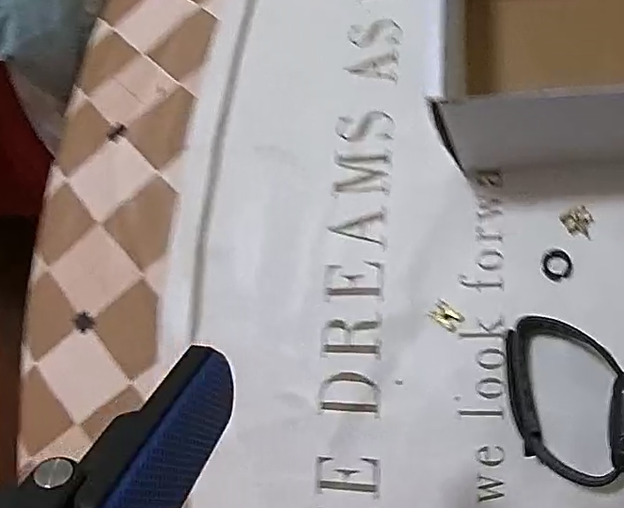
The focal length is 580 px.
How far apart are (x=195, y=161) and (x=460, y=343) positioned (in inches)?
7.08

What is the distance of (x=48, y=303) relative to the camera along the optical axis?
346mm

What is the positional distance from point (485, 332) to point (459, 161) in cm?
7.9

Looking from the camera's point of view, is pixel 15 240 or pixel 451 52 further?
pixel 15 240

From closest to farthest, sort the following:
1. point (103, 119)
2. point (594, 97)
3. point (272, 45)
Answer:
1. point (594, 97)
2. point (272, 45)
3. point (103, 119)

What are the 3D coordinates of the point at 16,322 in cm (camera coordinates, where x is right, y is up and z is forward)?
(-57.1, -14.1, 99.5)

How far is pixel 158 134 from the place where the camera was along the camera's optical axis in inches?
13.57

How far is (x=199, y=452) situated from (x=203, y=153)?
0.794 feet

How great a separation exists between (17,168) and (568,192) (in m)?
0.564

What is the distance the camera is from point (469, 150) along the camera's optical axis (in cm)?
24.3

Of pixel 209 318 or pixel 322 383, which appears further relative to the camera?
pixel 209 318

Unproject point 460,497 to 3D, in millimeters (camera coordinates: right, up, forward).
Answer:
(58, -106, 228)

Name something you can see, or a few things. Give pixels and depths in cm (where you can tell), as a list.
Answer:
- black watch (575,414): 21.8 cm
- small gold earring (445,317): 25.0 cm
- black ring (558,268)
- table (293,202): 29.5 cm

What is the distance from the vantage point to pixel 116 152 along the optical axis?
355mm

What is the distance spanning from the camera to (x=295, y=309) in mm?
279

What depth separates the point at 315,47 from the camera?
1.044ft

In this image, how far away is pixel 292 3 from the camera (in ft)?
1.099

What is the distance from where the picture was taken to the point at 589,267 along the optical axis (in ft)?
0.756
